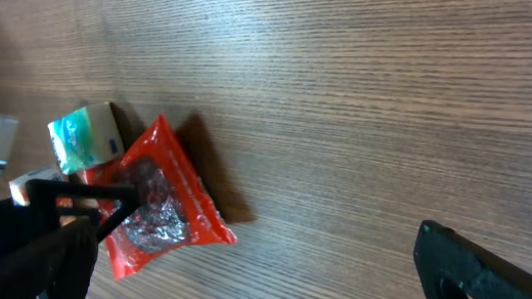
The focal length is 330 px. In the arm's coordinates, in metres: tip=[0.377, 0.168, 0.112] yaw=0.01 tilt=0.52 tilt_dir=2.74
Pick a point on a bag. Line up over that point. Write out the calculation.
Bag: at (175, 221)
Going straight down, the gripper lands at: (351, 131)
Gap right in the image ≈ -0.120 m
Gap up in the image ≈ -0.081 m
Image right, in the arm's axes = (cos(yaw), sin(yaw)) = (cos(0.01), sin(0.01)) = (1.000, 0.010)
Image up, in the arm's axes = (-sin(yaw), cos(yaw)) = (-0.010, 1.000)
Move = gap right * image right + gap up * image up = -0.120 * (1.000, 0.010) + (-0.081) * (-0.010, 1.000) = (-0.119, -0.082) m
New position = tip + move = (0.377, 0.168) + (-0.119, -0.082) = (0.258, 0.086) m
Distance to move = sqrt((-0.119)^2 + (-0.082)^2) = 0.145 m
Lined up to begin with (within 0.02 m)? 0.145 >= 0.02, so no
